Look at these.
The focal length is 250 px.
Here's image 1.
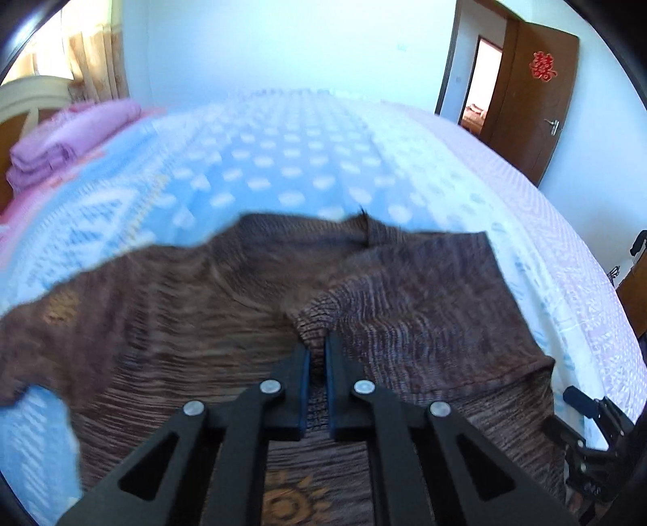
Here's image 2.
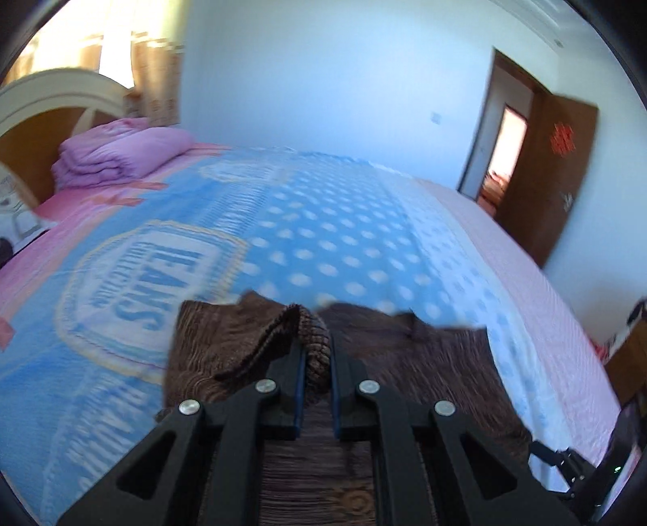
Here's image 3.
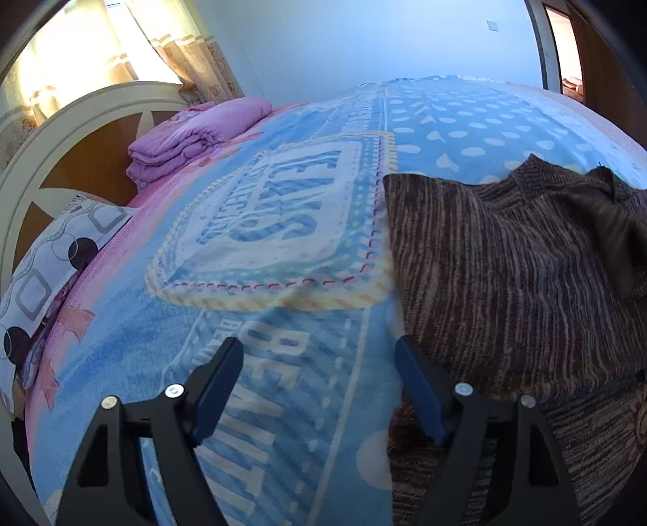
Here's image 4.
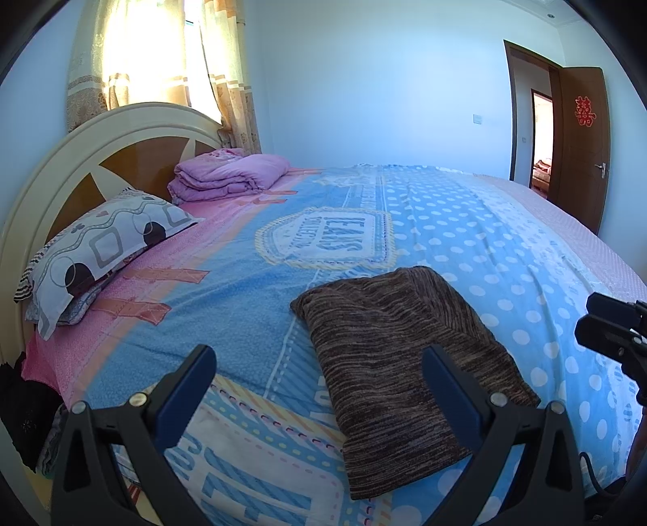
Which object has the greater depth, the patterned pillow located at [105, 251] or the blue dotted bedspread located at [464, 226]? The blue dotted bedspread.
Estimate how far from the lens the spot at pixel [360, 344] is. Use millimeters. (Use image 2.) 294mm.
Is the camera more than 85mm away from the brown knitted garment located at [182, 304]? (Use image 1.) Yes.
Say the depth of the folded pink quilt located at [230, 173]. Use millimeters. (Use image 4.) 943mm.
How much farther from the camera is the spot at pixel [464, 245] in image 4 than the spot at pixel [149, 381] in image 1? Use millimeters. 341mm.
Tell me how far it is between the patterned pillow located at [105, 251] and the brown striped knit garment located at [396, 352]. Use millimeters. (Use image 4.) 609mm.
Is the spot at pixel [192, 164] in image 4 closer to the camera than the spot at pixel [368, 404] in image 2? No.
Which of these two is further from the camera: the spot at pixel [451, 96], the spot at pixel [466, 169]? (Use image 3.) The spot at pixel [451, 96].
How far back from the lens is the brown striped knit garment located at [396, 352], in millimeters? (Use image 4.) 235mm.
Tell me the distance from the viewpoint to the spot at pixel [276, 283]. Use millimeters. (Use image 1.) 203mm.
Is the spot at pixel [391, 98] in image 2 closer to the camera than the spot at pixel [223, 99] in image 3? No.
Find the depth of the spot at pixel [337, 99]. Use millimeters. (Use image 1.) 803mm.
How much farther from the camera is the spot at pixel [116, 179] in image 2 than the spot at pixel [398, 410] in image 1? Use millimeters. 511mm.
